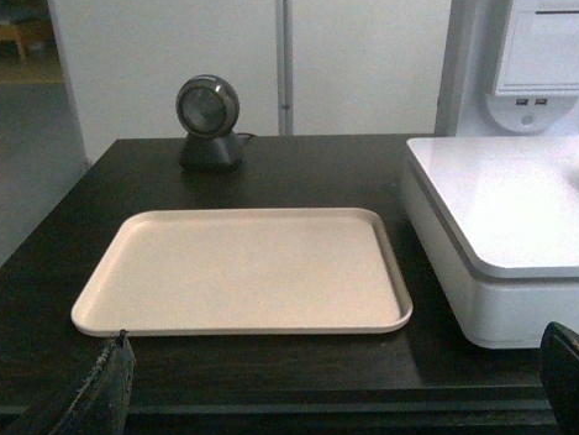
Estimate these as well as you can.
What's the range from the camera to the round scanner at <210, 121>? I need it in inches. 29in
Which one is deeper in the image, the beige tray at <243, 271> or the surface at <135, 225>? the surface at <135, 225>
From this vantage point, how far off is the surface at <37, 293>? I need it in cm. 48cm
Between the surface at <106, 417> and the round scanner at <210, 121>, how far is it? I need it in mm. 675mm
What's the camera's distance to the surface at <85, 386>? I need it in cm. 8cm
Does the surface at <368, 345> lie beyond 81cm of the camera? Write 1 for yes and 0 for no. 0
